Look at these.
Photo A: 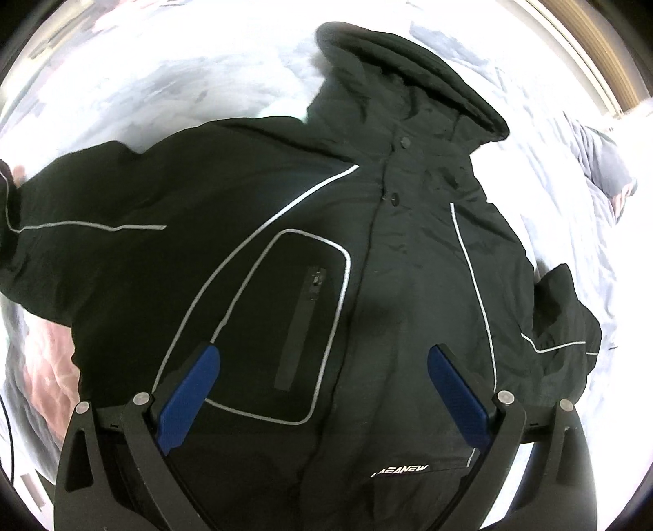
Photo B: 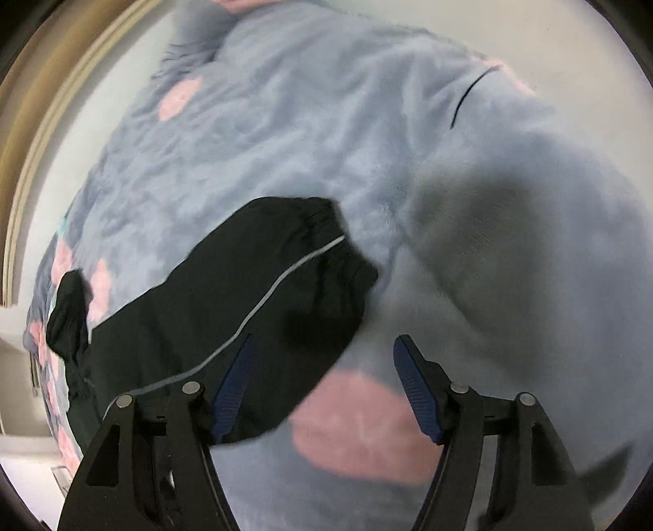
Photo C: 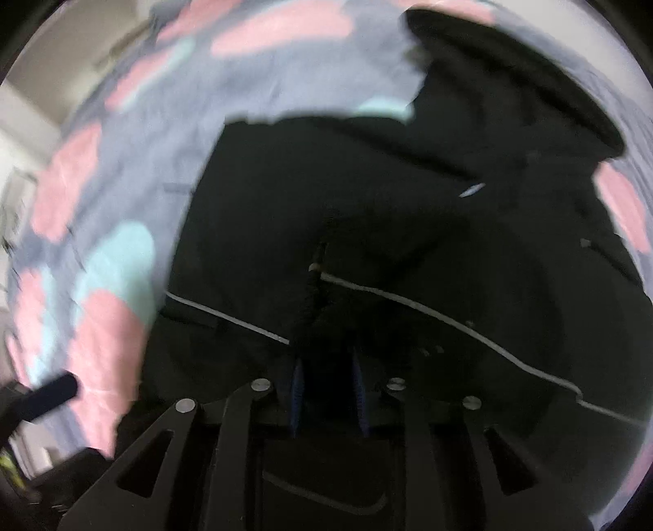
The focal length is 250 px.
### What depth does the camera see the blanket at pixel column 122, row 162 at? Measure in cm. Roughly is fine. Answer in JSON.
{"estimate_cm": 25}

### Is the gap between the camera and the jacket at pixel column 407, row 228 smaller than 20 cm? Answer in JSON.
{"estimate": true}

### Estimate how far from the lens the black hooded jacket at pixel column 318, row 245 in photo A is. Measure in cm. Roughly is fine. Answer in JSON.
{"estimate_cm": 23}

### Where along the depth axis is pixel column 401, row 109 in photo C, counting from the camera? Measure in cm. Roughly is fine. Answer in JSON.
{"estimate_cm": 20}

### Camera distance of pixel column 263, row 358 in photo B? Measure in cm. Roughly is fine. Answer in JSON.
{"estimate_cm": 20}

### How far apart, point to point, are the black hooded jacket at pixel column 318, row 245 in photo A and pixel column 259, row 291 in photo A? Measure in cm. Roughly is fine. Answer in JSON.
{"estimate_cm": 7}

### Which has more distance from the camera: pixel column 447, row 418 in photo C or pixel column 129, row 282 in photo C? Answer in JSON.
{"estimate": "pixel column 129, row 282 in photo C"}

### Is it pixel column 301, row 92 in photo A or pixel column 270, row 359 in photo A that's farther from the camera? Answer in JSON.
{"estimate": "pixel column 301, row 92 in photo A"}

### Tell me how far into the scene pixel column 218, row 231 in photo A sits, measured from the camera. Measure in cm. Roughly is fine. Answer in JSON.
{"estimate_cm": 21}

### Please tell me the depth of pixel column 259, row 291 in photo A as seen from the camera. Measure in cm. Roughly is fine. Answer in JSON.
{"estimate_cm": 21}

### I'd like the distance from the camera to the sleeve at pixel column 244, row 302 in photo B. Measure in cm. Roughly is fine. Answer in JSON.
{"estimate_cm": 21}

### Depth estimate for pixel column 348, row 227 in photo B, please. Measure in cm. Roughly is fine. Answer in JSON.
{"estimate_cm": 21}

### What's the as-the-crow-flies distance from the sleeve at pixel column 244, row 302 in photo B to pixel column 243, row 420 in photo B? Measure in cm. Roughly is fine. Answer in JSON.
{"estimate_cm": 11}

